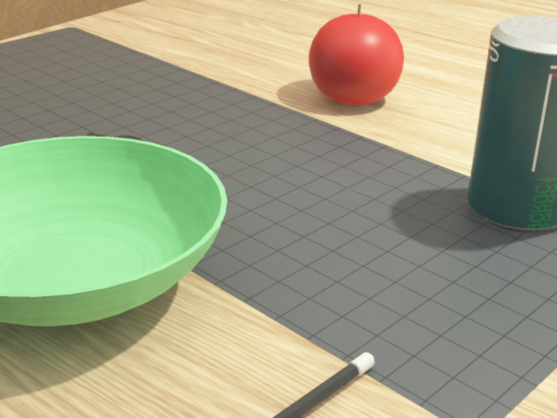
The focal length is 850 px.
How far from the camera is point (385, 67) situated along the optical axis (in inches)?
26.80

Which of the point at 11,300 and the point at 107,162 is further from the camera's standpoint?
the point at 107,162

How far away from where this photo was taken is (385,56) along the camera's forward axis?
26.72 inches

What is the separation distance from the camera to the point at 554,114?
0.496m

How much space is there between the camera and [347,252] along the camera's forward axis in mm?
514

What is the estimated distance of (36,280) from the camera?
0.474 m

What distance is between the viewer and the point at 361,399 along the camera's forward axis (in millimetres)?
400

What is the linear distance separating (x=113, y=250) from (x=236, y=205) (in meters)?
0.095

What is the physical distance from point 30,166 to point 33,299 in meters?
0.165

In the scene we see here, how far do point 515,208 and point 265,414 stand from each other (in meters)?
0.227

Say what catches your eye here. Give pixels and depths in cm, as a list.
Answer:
- can [533,121]: 50.0 cm
- bowl [63,228]: 52.2 cm

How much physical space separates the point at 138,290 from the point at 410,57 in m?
0.506

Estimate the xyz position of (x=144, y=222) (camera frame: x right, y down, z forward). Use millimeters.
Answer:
(-81, 8, 520)

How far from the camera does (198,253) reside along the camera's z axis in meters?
0.431

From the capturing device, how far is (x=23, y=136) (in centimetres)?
65.2

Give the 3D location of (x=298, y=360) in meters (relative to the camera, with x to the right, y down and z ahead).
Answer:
(0.010, 0.075, 0.424)

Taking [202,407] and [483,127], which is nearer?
[202,407]
